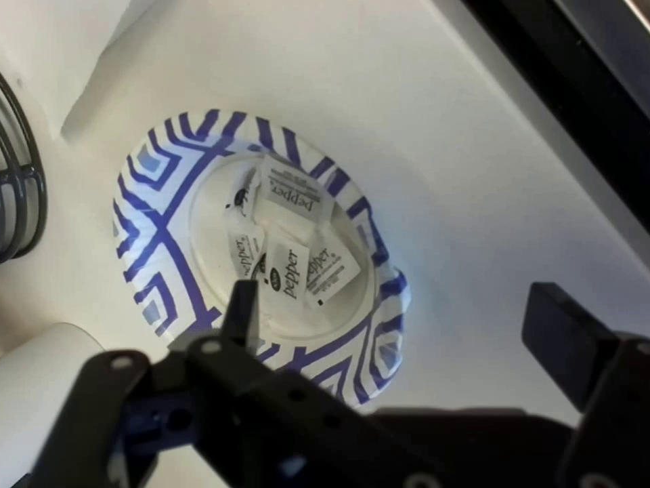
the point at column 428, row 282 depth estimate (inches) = 8.6
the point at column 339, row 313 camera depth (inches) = 9.1
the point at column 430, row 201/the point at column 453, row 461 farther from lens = point at column 430, row 201
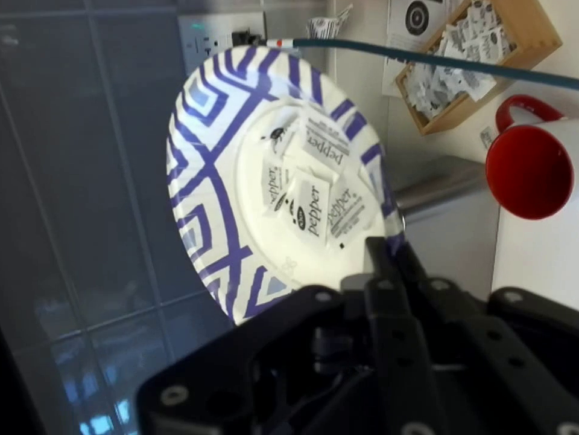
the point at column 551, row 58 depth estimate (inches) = 17.9
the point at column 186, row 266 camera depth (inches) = 27.2
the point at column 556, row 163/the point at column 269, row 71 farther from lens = point at column 556, row 163
